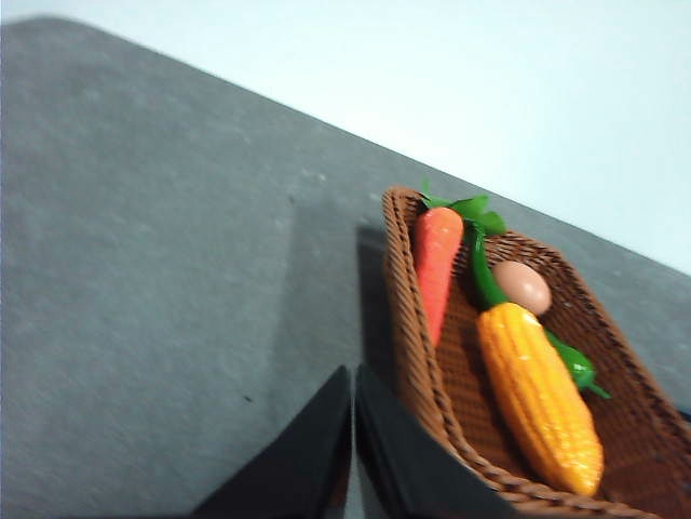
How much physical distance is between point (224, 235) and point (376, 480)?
1.032 ft

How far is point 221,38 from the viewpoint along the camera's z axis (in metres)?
0.662

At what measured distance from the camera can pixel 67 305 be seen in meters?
0.267

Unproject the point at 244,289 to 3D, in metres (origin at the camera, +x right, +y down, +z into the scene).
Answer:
(-0.076, 0.020, 0.340)

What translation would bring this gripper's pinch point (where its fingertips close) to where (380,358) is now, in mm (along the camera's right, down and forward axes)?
(18, 39, 217)

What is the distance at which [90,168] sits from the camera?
37.9cm

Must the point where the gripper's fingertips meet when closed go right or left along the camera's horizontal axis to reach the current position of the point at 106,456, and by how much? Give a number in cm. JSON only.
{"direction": "left", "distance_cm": 10.7}

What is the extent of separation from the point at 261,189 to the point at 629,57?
1.850 feet

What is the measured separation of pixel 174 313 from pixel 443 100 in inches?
21.70

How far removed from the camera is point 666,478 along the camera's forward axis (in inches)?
11.51

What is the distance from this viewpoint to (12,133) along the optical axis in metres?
0.373

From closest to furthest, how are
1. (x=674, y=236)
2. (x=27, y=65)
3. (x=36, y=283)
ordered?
(x=36, y=283), (x=27, y=65), (x=674, y=236)

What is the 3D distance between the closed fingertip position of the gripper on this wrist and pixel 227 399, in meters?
0.161

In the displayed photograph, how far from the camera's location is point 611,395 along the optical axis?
1.146 ft

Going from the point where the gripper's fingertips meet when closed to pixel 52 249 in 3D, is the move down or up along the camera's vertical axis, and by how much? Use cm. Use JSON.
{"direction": "up", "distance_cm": 3.6}

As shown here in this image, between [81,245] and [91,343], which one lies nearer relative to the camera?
[91,343]

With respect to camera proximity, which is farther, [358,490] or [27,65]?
[27,65]

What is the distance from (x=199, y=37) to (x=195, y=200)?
0.365m

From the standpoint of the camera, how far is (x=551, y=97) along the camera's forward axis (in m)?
0.716

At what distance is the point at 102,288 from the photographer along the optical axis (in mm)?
287

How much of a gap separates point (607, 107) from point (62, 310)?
74.6cm

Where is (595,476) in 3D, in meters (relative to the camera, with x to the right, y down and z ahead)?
(0.129, 0.115, 0.263)

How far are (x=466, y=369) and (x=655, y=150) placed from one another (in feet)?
2.024

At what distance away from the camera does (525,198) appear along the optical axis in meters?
0.808

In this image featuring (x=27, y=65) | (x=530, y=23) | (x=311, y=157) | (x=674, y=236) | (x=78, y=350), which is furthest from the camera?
(x=674, y=236)

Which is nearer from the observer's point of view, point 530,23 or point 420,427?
point 420,427

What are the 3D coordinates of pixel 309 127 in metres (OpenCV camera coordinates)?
(-0.061, -0.183, 0.677)
